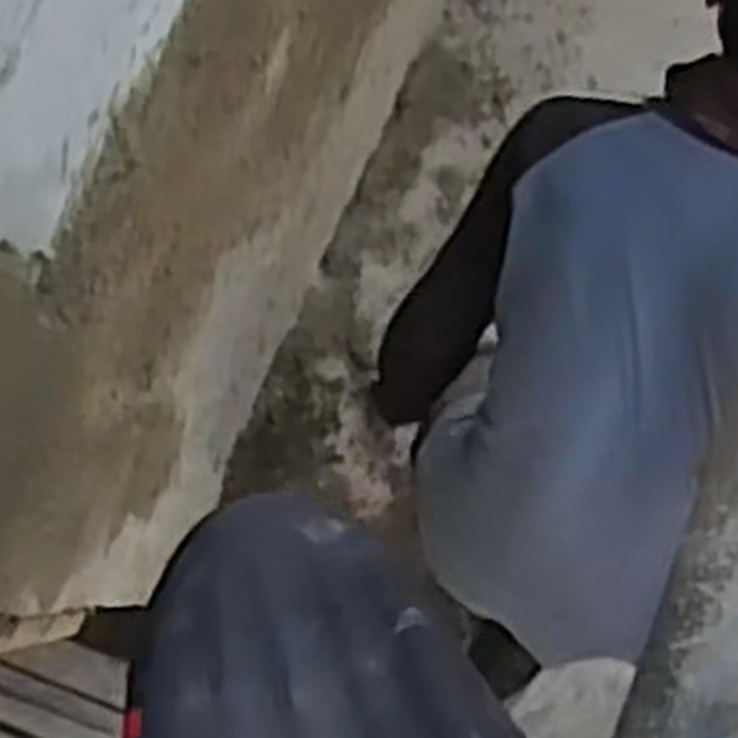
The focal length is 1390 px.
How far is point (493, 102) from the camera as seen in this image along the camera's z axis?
239.8cm

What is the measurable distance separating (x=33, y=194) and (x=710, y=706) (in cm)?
34.7

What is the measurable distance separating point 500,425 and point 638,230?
249 mm

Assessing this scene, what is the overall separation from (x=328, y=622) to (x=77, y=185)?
0.259 meters

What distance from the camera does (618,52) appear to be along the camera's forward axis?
7.890 ft

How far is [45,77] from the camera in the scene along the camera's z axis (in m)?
0.525

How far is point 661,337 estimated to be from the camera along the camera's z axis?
1.218m

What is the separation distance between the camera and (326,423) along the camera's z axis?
235.6cm

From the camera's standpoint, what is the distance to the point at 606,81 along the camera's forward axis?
2417mm

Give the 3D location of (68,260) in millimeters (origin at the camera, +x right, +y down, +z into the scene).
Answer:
(-145, -52, 672)

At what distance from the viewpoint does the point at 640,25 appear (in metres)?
2.403

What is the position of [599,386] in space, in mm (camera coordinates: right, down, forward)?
(209, 15, 1263)

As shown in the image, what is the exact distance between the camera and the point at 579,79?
95.52 inches

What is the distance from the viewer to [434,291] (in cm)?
144.9

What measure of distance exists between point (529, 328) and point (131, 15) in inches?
29.69

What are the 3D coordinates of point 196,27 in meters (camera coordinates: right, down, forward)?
(-0.088, -0.174, 0.710)
